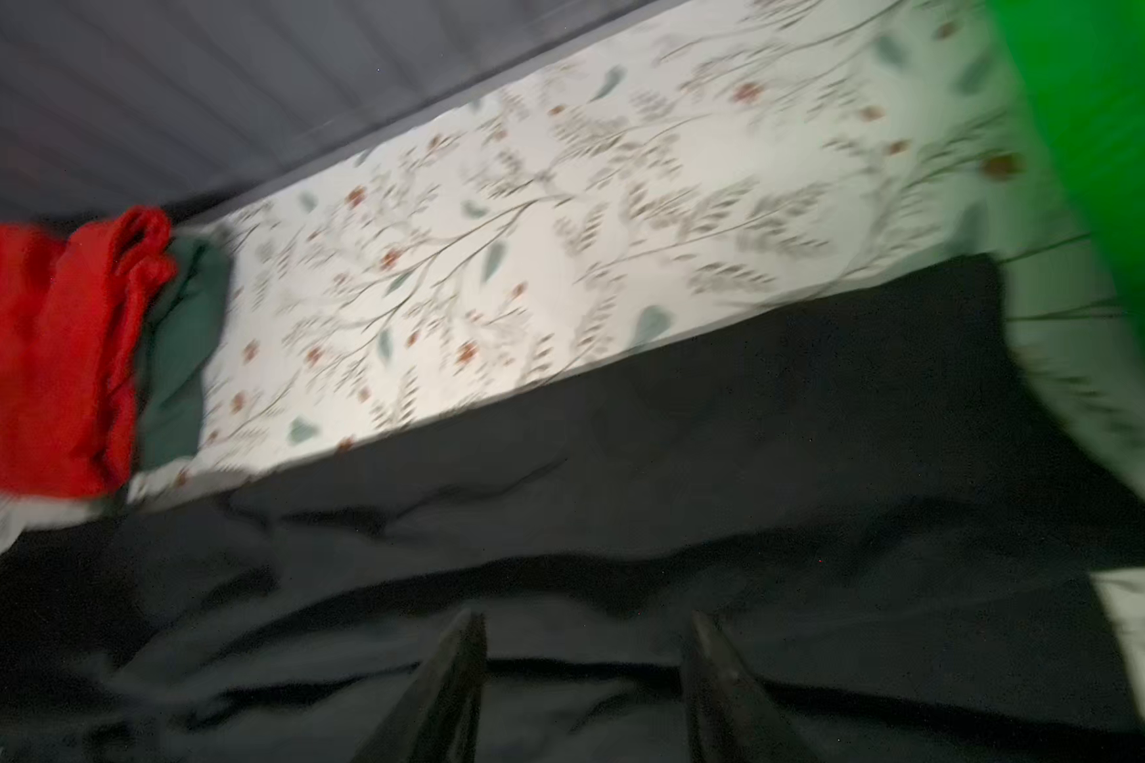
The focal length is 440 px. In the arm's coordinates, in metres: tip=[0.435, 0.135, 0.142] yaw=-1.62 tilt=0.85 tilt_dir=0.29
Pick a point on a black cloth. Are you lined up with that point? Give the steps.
Black cloth: pixel (819, 474)
Going straight down, the gripper lands at: (677, 582)
Error right in the image ≈ 0.067 m
Error up in the image ≈ 0.043 m
Image right, in the arm's axes = (cos(yaw), sin(yaw)) = (cos(-1.62), sin(-1.62)) = (-0.049, -0.999)
Image up, in the arm's axes = (-sin(yaw), cos(yaw)) = (0.999, -0.049)
Move = error right × image right + error up × image up = 0.067 × (-0.049, -0.999) + 0.043 × (0.999, -0.049) = (0.040, -0.069) m
Target = tip + move = (0.435, 0.135) + (0.040, -0.069) = (0.475, 0.066) m
Distance to move = √(0.040² + (-0.069)²) = 0.080 m
Lined up (within 0.02 m)? 0.080 ≥ 0.02, so no
